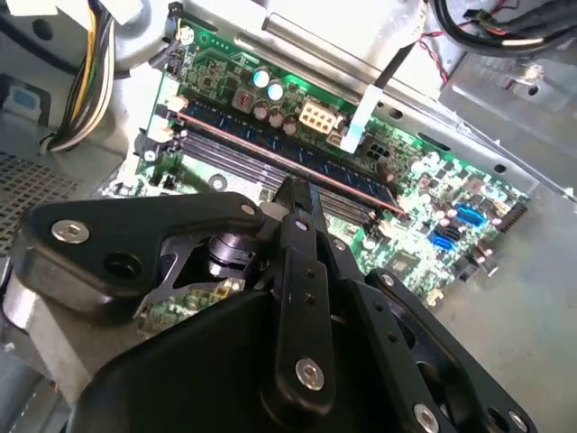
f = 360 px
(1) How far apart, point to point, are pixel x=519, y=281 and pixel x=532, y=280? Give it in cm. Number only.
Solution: 0.9
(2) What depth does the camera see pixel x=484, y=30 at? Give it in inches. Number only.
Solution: 5.7
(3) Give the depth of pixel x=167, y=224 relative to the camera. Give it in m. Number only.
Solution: 0.086
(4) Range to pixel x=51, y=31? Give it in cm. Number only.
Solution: 18.8
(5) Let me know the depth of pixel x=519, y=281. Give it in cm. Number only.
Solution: 23.0
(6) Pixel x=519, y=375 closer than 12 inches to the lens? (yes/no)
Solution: yes
